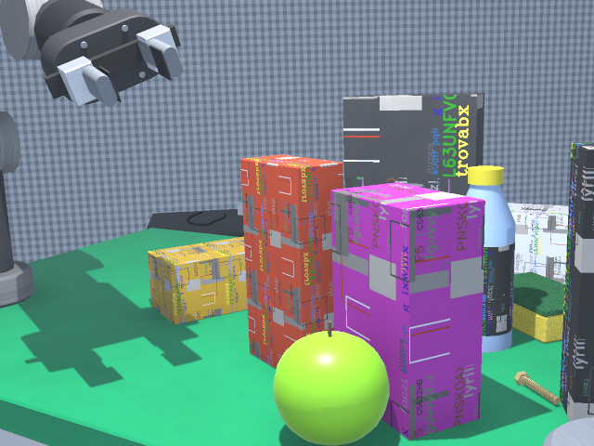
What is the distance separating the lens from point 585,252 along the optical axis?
0.446 m

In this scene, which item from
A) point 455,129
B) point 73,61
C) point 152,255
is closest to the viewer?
point 73,61

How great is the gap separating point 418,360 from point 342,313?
0.282 ft

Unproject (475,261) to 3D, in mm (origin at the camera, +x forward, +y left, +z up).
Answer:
(463, -119, -26)

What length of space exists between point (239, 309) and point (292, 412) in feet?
0.995

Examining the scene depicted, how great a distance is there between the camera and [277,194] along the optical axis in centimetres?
54.4

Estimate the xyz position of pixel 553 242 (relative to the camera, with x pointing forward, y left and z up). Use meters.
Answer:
(0.754, -0.279, -0.021)

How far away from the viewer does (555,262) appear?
757 millimetres

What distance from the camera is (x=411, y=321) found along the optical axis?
0.447m

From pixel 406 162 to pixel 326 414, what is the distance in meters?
0.446

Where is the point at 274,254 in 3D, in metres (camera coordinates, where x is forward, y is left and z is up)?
(0.560, 0.018, -0.025)

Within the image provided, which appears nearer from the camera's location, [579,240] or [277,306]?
[579,240]

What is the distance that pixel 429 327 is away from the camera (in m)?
0.454

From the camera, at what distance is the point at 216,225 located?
5.775ft

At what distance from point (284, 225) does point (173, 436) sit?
175mm

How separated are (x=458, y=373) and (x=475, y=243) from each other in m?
0.090

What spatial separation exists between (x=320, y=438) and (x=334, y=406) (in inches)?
1.06

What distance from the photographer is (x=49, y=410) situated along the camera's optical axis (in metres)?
0.524

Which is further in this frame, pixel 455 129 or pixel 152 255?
pixel 455 129

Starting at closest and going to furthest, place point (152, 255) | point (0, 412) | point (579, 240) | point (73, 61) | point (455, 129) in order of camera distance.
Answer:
point (579, 240) < point (73, 61) < point (0, 412) < point (152, 255) < point (455, 129)

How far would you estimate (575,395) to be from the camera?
46.7 cm

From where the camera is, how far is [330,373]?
1.415ft
